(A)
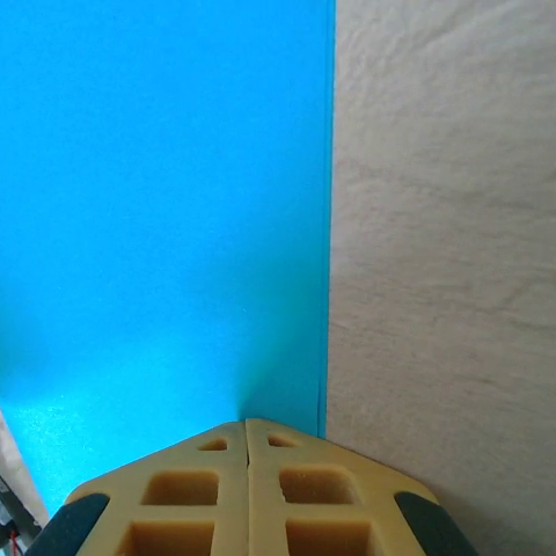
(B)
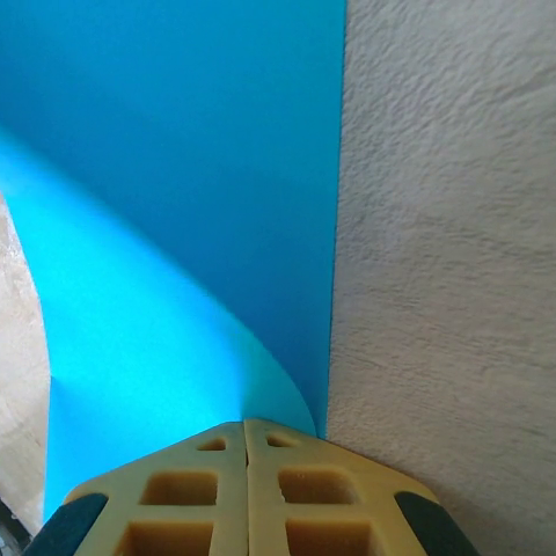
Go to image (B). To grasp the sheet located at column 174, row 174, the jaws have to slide left.
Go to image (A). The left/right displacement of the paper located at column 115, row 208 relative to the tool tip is 24 mm to the left.
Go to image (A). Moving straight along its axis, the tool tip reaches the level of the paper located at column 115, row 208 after 5 mm.
